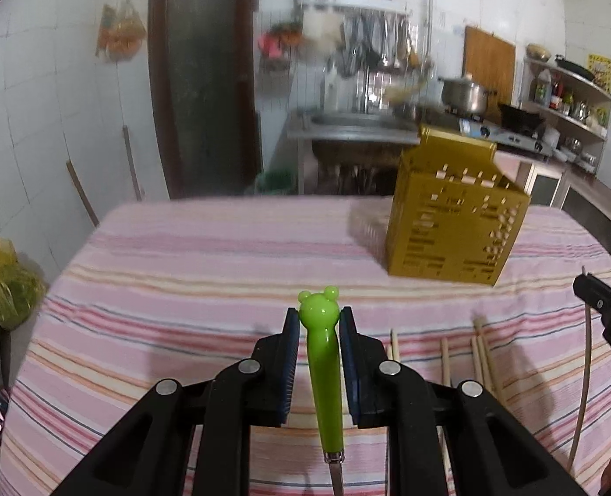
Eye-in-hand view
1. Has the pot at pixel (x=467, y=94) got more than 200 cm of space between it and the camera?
No.
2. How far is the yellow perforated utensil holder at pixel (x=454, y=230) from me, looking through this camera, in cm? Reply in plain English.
The camera is 26 cm from the yellow perforated utensil holder at pixel (x=454, y=230).
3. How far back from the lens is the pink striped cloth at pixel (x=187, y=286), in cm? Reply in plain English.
Approximately 29 cm.
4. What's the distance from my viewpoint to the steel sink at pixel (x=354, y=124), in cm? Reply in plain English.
Roughly 102 cm.
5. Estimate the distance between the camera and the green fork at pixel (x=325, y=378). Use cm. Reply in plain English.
About 10 cm from the camera.
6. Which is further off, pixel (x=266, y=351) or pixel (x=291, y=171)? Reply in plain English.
I think pixel (x=291, y=171).
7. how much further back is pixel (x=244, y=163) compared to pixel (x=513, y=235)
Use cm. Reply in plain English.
130 cm behind.
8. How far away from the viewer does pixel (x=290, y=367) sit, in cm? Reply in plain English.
The depth is 8 cm.
